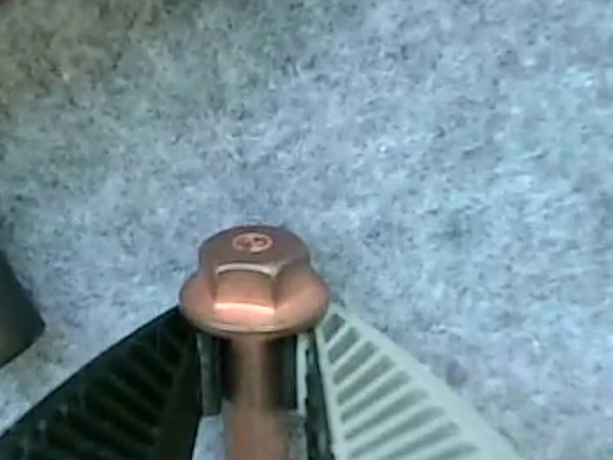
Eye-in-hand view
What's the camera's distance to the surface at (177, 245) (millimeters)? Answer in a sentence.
The z-distance from the camera to the surface at (177, 245) is 114 mm.
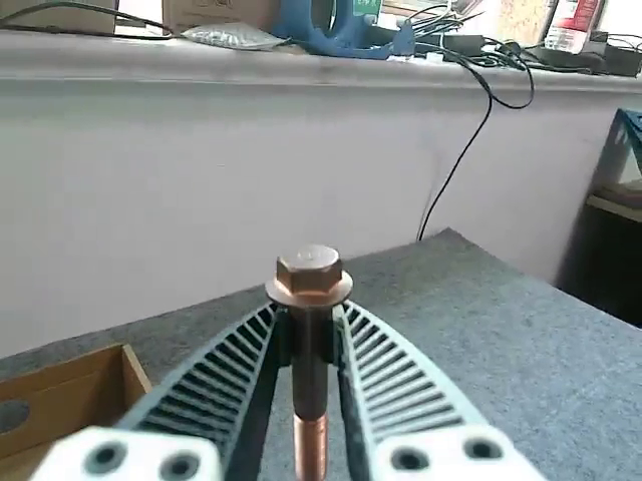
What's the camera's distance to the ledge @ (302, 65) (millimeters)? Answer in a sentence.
The z-distance from the camera to the ledge @ (302, 65) is 406 mm.
